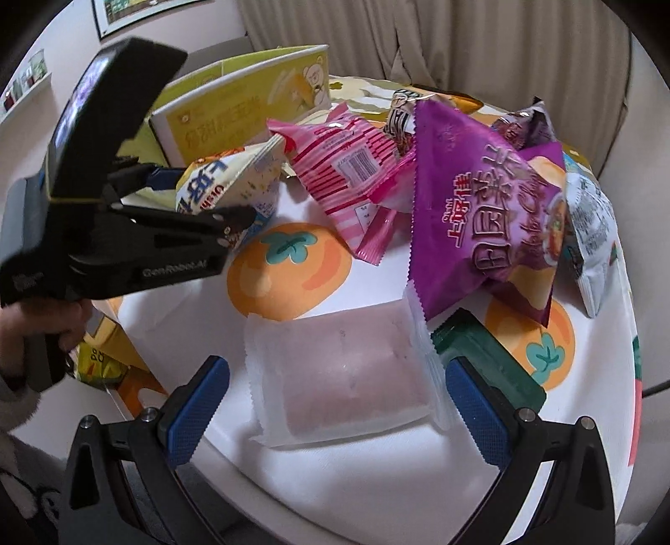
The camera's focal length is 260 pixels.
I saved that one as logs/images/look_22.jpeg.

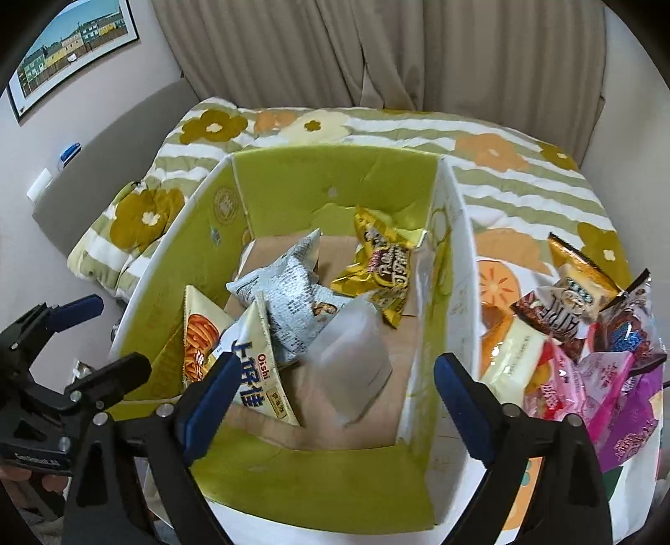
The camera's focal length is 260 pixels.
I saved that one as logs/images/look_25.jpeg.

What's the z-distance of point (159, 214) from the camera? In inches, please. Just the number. 27.3
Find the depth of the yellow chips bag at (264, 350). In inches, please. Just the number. 7.7
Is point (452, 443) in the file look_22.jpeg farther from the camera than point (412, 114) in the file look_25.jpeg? No.
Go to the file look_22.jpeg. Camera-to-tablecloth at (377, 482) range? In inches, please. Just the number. 4.2
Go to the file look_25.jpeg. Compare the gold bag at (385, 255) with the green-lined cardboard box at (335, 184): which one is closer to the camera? gold bag
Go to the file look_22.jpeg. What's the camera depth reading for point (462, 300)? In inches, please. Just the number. 6.4
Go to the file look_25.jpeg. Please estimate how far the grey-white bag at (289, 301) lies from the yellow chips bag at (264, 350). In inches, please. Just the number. 1.8
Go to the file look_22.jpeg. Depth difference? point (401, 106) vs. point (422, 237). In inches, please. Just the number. 2.9
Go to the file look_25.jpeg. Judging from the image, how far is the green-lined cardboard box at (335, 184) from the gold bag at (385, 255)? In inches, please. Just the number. 4.3
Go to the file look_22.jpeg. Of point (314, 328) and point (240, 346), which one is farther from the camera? point (240, 346)
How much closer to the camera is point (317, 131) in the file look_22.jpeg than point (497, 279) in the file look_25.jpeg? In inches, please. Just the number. 5.2
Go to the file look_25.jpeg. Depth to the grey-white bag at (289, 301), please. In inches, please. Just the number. 8.4
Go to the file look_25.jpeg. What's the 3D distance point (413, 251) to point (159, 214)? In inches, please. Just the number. 32.1
